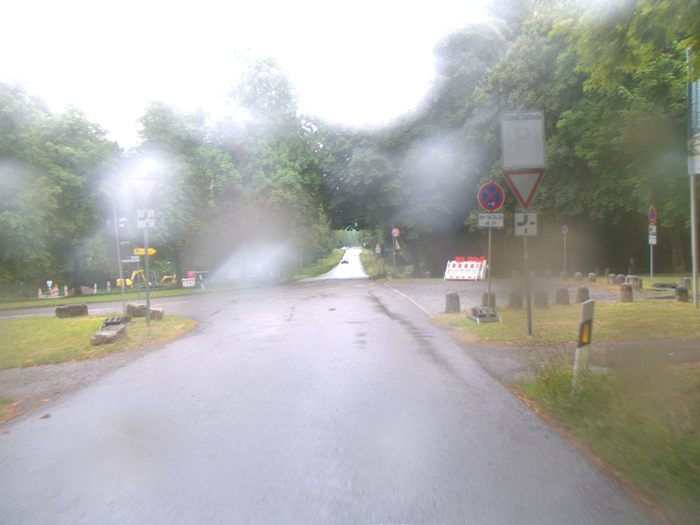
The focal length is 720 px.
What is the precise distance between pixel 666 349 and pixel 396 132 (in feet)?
133

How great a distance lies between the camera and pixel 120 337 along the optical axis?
1419 centimetres

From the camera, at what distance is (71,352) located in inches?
534

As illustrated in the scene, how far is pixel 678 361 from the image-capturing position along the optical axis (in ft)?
33.0

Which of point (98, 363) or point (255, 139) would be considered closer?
point (98, 363)

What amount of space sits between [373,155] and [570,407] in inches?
1703

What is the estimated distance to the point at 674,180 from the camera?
3569cm

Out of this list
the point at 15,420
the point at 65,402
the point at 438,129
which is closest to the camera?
the point at 15,420

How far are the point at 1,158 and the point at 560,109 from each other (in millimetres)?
34541

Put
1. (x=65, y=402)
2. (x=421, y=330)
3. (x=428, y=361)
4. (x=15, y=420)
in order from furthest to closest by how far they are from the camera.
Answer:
1. (x=421, y=330)
2. (x=428, y=361)
3. (x=65, y=402)
4. (x=15, y=420)

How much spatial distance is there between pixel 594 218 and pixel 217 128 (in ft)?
89.8

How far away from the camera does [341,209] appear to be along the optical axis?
178 feet

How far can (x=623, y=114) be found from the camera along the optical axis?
1417 inches

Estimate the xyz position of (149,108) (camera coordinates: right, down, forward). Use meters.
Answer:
(-14.13, -10.41, 51.15)

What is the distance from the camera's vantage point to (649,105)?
35139mm

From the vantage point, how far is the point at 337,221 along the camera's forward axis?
187 feet

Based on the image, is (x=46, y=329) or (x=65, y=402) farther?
(x=46, y=329)

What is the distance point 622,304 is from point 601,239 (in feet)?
122

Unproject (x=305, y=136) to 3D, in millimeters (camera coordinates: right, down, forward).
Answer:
(-3424, -9274, 55568)

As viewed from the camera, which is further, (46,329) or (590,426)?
(46,329)

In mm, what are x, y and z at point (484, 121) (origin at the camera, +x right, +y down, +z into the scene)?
(9011, -8959, 47503)

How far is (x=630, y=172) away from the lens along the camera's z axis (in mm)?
41667

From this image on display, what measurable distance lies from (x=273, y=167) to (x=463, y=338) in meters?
47.2
